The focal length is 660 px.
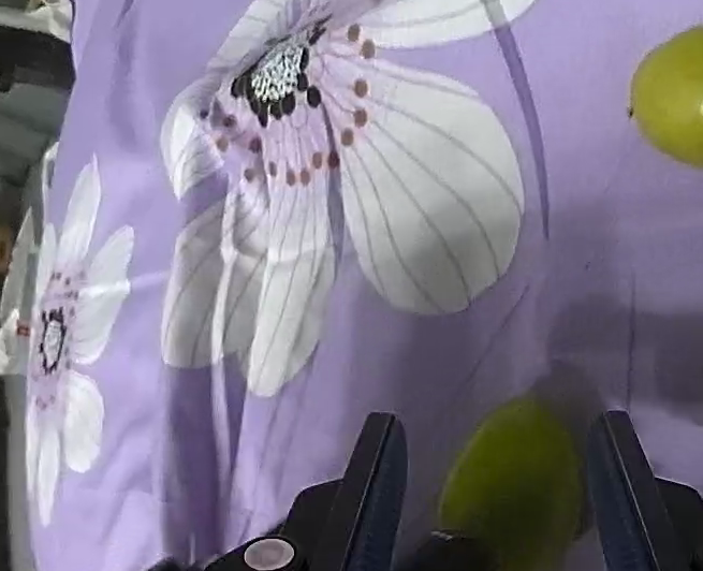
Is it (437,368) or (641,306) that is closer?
(641,306)

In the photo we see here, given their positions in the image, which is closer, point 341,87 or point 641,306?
point 641,306

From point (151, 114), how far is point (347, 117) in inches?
8.18

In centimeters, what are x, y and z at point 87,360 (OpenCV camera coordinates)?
(-16.8, 4.7, 39.3)

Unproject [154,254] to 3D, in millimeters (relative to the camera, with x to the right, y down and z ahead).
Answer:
(-109, -16, 351)

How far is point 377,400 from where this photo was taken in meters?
0.21

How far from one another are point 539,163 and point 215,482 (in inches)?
6.79

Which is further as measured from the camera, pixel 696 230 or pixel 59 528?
pixel 59 528

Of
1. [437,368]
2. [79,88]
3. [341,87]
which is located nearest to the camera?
[437,368]

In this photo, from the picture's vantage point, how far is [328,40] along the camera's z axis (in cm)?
21.9

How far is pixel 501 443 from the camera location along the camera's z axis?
13.9 cm

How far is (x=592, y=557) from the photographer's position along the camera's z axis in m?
0.14

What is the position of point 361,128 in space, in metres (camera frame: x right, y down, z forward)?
(0.002, -0.054, 0.224)

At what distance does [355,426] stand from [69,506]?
274 mm

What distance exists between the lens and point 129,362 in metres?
0.35

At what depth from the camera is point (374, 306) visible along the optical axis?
0.22 m

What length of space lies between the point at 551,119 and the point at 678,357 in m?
0.08

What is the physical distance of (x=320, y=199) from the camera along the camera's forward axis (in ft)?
0.79

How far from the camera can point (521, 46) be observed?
0.17 meters

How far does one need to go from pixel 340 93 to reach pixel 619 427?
159mm

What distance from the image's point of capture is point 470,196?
19.5 cm

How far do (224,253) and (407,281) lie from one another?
93 millimetres

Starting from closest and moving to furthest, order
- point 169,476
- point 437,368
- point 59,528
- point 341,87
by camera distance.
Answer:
point 437,368, point 341,87, point 169,476, point 59,528
